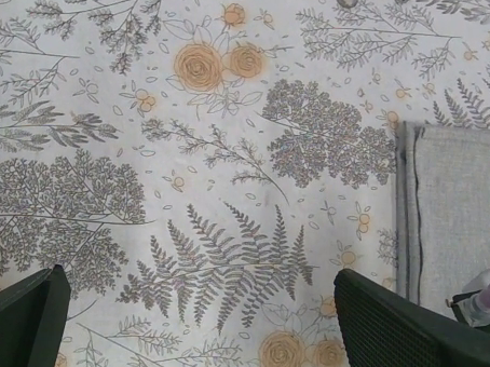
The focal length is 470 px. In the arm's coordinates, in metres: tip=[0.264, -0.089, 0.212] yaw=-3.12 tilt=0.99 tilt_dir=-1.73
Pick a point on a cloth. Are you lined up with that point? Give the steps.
Cloth: pixel (487, 186)
Where the gripper would land, going straight down: (129, 264)
Gap right in the image ~ 0.330 m
Gap up in the image ~ 0.073 m
Image right, in the arm's axes = (cos(yaw), sin(yaw)) = (cos(-3.12), sin(-3.12)) = (-1.000, -0.022)
Image up, in the arm's axes = (-sin(yaw), cos(yaw)) = (0.022, -1.000)
Move = gap right * image right + gap up * image up = 0.330 * (-1.000, -0.022) + 0.073 * (0.022, -1.000) = (-0.328, -0.080) m
New position = tip + move = (0.264, -0.089) + (-0.328, -0.080) = (-0.064, -0.169) m
Length of the move = sqrt((-0.328)**2 + (-0.080)**2) = 0.338 m
Lined up (within 0.02 m)? 0.338 >= 0.02, so no
